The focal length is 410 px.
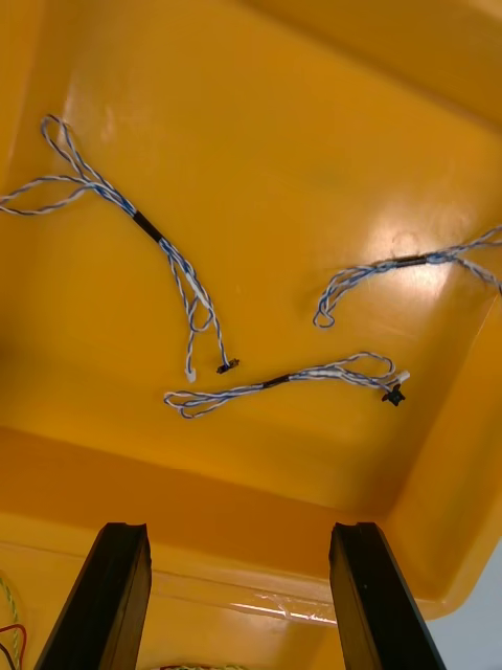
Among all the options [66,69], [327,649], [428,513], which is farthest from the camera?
[327,649]

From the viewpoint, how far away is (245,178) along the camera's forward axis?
23.0 cm

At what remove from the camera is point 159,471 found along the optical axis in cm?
26.4

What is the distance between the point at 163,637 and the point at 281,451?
16.7cm

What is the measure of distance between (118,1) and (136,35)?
0.016 metres

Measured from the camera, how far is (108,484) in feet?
0.778

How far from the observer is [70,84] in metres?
0.207

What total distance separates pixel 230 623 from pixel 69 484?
17.7 cm

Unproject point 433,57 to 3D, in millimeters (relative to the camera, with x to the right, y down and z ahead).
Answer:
(96, -139, 205)

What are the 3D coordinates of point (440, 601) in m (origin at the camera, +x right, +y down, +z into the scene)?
(0.117, 0.157, 0.241)

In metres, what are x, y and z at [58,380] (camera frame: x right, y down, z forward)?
(-0.109, 0.027, 0.244)

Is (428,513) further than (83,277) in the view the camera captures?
Yes

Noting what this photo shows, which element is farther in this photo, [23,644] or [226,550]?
[23,644]

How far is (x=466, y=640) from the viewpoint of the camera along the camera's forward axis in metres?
0.356

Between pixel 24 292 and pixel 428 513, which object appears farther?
pixel 428 513

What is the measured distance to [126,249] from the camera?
0.755 feet

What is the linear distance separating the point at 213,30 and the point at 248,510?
0.900 ft

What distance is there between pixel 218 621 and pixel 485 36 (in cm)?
38.7

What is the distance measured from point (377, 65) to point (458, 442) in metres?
0.231

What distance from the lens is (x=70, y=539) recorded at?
200 mm

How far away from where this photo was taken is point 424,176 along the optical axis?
9.61 inches

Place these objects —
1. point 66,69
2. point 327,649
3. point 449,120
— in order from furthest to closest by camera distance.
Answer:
point 327,649
point 449,120
point 66,69

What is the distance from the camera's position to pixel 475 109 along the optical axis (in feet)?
0.770
